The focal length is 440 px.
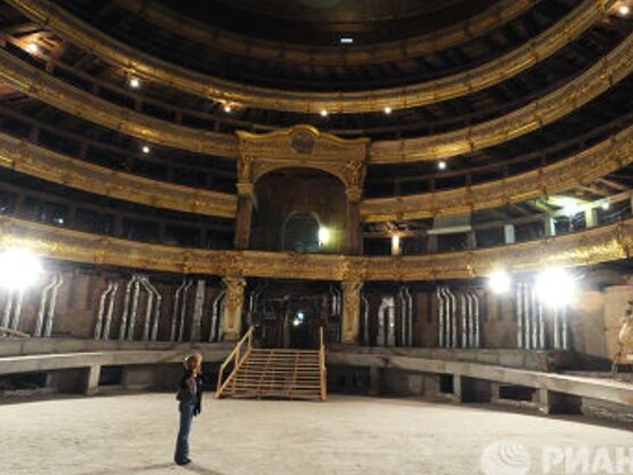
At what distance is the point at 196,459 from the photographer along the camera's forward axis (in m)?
6.56

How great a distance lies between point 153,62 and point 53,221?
7846 millimetres

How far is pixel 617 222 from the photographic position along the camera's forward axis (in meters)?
12.5

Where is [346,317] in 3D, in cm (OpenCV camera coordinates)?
(137, 348, 1934)

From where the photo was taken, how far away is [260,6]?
2321cm

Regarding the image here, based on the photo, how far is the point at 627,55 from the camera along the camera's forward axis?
12.0m

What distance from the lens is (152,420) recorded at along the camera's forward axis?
9.98m

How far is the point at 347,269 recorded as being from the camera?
63.8 feet

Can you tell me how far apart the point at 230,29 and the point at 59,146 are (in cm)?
996

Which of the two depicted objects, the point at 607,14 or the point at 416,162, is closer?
the point at 607,14

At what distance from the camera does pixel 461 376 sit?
1443cm

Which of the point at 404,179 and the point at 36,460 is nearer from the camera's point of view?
the point at 36,460

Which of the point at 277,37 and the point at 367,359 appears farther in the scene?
the point at 277,37

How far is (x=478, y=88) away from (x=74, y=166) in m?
16.7

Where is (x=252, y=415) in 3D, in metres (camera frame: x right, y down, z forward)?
(-1.44, 4.14, 10.59)

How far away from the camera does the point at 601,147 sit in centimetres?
1348

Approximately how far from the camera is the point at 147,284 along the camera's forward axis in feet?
65.8

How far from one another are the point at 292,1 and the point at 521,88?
496 inches

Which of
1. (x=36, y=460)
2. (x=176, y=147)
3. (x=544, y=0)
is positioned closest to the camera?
(x=36, y=460)

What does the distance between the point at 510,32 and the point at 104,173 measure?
1834 centimetres

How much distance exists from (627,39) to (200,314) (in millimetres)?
19167

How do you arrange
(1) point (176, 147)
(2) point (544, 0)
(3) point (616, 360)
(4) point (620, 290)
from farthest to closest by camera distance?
(1) point (176, 147) → (2) point (544, 0) → (4) point (620, 290) → (3) point (616, 360)

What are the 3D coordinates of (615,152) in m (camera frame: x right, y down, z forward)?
(9.40, -2.68, 12.88)
